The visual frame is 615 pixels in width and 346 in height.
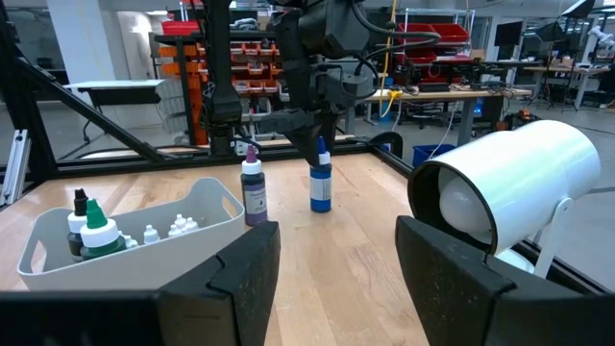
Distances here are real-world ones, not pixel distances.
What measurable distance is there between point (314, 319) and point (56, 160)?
640 mm

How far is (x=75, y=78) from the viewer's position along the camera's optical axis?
395.1cm

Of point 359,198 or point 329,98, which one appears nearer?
point 329,98

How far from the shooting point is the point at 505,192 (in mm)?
255

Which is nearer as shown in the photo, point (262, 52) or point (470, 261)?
point (470, 261)

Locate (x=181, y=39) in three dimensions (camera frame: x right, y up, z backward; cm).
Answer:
(-91.4, 95.1, -219.8)

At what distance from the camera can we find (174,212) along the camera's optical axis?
0.42 m

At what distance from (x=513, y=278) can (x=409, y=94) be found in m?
2.51

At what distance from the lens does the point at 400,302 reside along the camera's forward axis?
31.6 centimetres

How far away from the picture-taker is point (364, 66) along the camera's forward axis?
0.40 m

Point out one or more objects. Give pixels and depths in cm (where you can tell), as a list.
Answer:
- black-capped bottle [78,216]: 28.0 cm
- white bin [207,226]
- green-capped bottle [98,234]: 26.8 cm

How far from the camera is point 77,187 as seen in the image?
0.59 m

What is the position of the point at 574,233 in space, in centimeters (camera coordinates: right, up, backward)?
(157.2, -35.3, -183.3)

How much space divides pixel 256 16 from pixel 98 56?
9.876 ft

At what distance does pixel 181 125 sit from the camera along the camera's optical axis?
2570mm

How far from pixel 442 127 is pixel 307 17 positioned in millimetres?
3682

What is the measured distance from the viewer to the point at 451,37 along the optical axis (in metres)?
3.11

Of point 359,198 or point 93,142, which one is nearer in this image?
point 359,198
